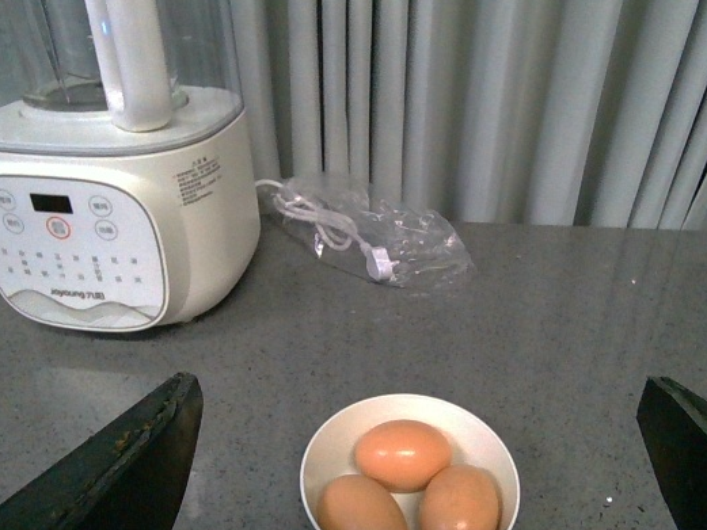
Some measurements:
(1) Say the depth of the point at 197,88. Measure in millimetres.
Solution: 485
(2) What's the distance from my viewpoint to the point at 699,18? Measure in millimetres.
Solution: 535
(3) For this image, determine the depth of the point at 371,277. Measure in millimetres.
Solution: 546
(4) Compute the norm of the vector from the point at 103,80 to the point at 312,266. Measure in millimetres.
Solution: 264
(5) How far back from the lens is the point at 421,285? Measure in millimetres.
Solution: 536
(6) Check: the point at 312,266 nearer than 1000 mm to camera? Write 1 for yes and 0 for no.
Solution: 1
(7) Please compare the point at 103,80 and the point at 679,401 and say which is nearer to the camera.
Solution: point at 679,401
